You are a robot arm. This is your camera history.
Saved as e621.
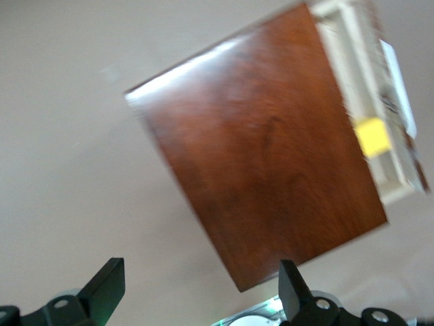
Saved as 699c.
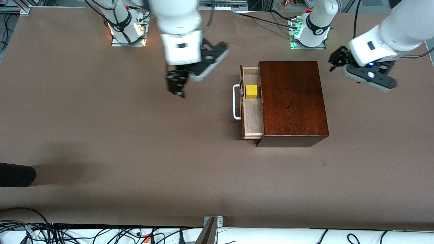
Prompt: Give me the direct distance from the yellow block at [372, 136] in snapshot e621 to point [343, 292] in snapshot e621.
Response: Looks like 474 mm.

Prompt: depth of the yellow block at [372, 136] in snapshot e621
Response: 399 mm or so.

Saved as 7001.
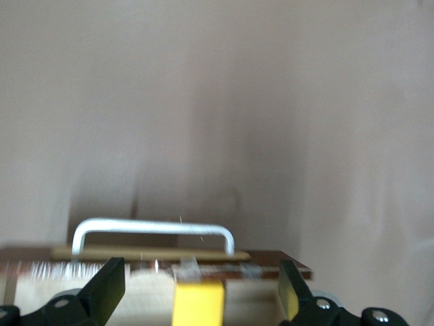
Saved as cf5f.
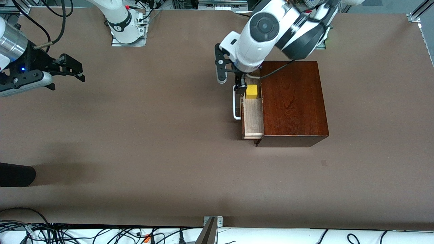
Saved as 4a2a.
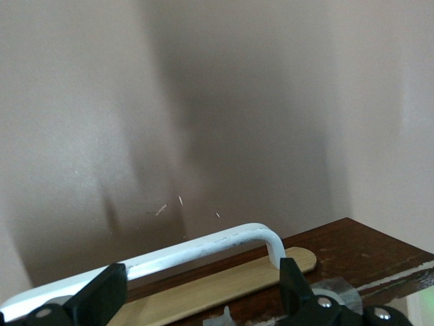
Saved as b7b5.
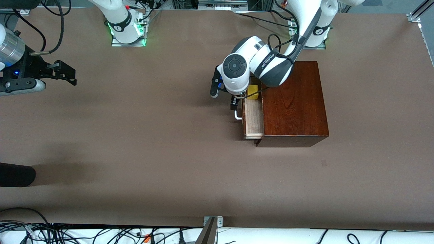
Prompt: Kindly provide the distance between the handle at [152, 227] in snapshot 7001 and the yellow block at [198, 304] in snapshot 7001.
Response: Roughly 110 mm.

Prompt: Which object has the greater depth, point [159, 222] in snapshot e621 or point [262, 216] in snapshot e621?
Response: I'd go with point [159, 222] in snapshot e621.

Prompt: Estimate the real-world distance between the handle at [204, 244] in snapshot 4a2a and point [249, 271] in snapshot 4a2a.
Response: Just about 48 mm.

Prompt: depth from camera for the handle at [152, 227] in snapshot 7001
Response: The camera is 329 mm from the handle at [152, 227] in snapshot 7001.

